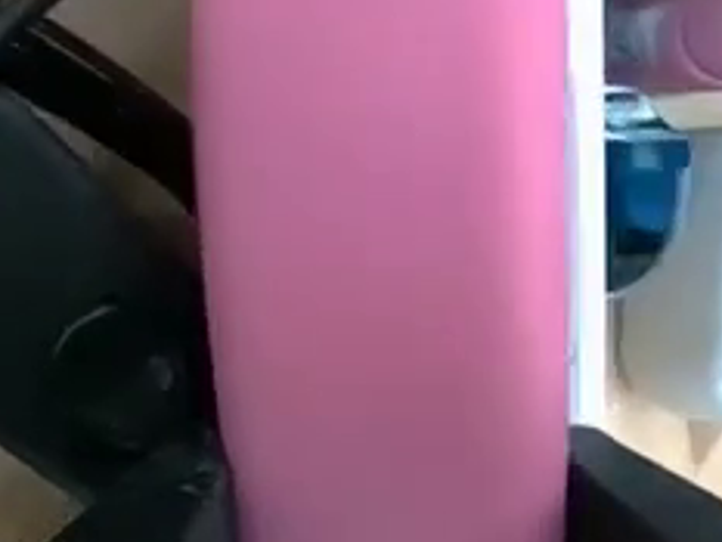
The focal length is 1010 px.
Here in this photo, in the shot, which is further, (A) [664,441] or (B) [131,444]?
(A) [664,441]

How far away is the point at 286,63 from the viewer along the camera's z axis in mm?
82

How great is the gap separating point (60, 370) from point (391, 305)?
34mm

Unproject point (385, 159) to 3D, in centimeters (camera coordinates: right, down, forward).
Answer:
(0.2, -0.9, 8.3)

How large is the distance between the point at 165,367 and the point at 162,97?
3.1cm

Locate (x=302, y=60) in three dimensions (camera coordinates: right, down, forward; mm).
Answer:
(-5, -17, 82)

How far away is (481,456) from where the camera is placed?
87 mm

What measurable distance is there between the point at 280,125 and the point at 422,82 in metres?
0.012

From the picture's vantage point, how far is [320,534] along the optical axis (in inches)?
3.50

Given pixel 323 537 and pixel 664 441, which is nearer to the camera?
pixel 323 537

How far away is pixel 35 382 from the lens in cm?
9.4

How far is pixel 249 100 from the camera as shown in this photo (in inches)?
3.27

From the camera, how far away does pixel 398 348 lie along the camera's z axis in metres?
0.086

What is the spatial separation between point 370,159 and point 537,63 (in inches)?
0.61

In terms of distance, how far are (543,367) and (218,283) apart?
29 mm

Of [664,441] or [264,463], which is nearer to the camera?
[264,463]

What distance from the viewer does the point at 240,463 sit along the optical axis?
89 millimetres

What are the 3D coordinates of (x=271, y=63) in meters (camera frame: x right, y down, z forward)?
(-0.008, -0.017, 0.082)

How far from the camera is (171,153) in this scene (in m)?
0.105

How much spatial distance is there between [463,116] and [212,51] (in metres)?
0.021

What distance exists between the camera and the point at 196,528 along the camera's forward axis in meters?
0.077
